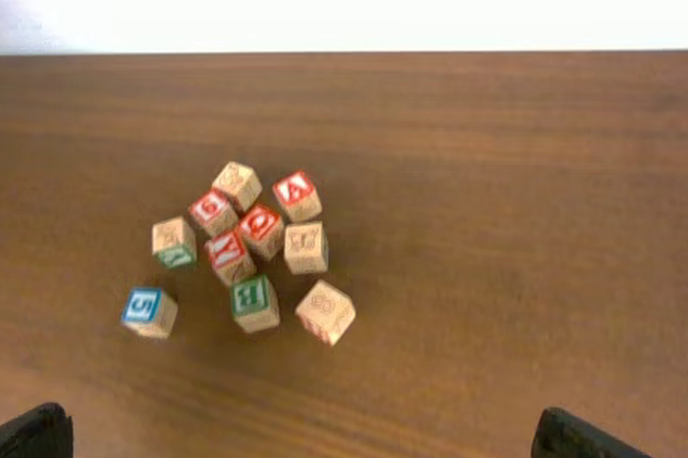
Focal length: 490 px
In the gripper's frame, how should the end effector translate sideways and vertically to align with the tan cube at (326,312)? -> right 1.8 cm / down 11.9 cm
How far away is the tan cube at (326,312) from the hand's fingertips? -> around 26.7 cm
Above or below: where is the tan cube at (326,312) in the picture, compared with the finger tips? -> above
